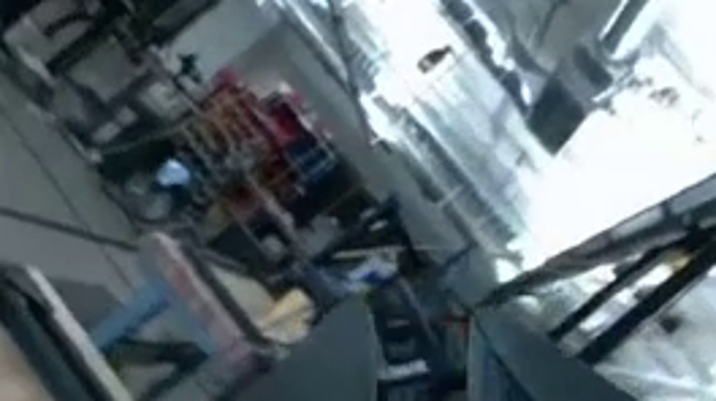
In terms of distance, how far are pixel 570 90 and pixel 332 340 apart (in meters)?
4.68

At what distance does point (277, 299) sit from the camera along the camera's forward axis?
8.311ft

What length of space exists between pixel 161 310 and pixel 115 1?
10.723 feet

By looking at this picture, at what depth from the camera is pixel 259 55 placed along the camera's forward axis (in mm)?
4877

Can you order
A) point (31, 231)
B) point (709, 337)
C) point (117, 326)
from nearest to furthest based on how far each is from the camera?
point (117, 326) → point (31, 231) → point (709, 337)

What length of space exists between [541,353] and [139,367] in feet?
7.35

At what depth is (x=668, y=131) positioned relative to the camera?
13.174 ft

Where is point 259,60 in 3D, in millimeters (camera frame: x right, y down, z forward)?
(-550, -773, 4874)

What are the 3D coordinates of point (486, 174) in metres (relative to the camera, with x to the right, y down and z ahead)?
(0.701, -0.140, 4.811)

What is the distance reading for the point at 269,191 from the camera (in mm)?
4801

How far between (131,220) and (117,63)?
2.900 ft

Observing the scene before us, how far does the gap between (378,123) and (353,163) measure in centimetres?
26.4

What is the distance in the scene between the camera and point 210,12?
4.85 meters

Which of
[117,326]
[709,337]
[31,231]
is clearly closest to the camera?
[117,326]

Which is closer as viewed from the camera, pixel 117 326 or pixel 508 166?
pixel 117 326

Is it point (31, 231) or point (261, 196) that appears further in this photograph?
point (261, 196)

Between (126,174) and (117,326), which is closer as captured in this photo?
(117,326)

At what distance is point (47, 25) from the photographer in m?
4.76

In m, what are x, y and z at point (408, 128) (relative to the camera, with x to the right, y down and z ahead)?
(0.276, -0.398, 4.887)

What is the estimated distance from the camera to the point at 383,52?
486.8cm

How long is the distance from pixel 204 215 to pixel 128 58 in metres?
0.97

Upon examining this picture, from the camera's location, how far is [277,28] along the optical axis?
4.88 metres

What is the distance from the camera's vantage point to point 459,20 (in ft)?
15.69
